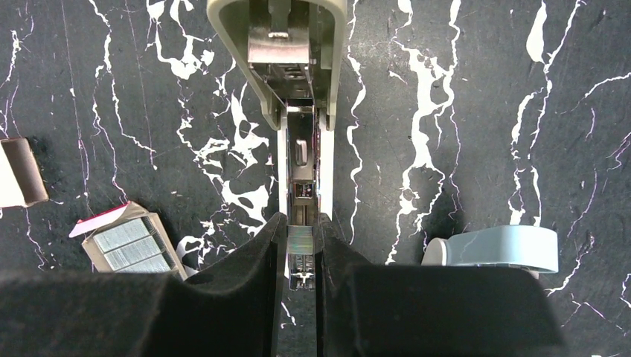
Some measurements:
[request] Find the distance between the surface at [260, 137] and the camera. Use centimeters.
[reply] Roughly 18.0 cm
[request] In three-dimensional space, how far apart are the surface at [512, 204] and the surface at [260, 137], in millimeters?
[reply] Roughly 149 mm
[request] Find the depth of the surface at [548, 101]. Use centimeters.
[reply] Roughly 17.0 cm
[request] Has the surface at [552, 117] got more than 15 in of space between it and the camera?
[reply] No
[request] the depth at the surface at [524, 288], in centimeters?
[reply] Roughly 3.3 cm
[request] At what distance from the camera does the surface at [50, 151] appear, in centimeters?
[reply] Roughly 18.5 cm
